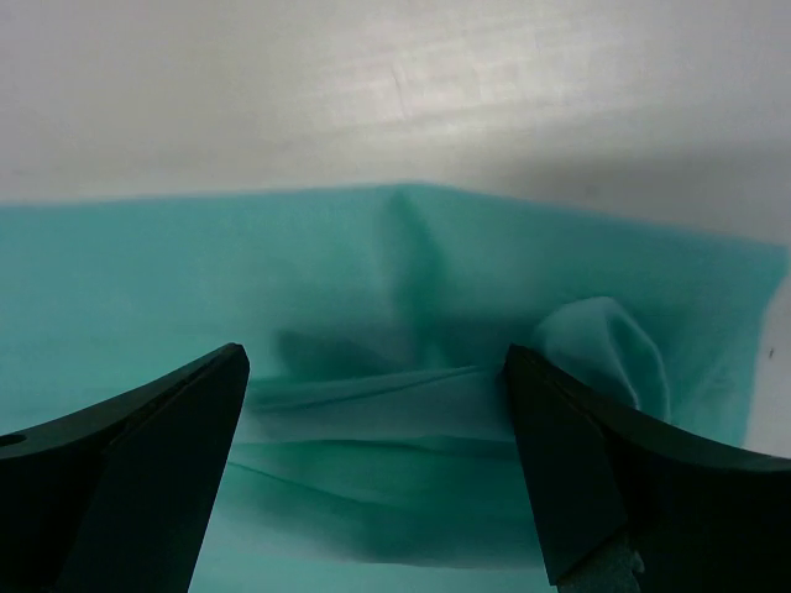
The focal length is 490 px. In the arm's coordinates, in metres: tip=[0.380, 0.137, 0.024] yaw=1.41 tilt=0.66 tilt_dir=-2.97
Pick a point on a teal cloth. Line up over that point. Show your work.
Teal cloth: pixel (361, 283)
Where the gripper would land: (382, 348)
Offset right in the image ≈ -0.007 m
Offset up in the image ≈ 0.021 m
Image right, in the arm's axes = (cos(yaw), sin(yaw)) = (cos(1.41), sin(1.41)) = (0.160, 0.987)
Image up, in the arm's axes = (-sin(yaw), cos(yaw)) = (-0.987, 0.160)
Move = offset right × image right + offset up × image up = -0.007 × (0.160, 0.987) + 0.021 × (-0.987, 0.160) = (-0.022, -0.004) m
Target = tip + move = (0.380, 0.137) + (-0.022, -0.004) = (0.358, 0.133) m
Length of the move = √((-0.022)² + (-0.004)²) = 0.022 m
Already lined up (within 0.02 m)? 0.022 ≥ 0.02, so no
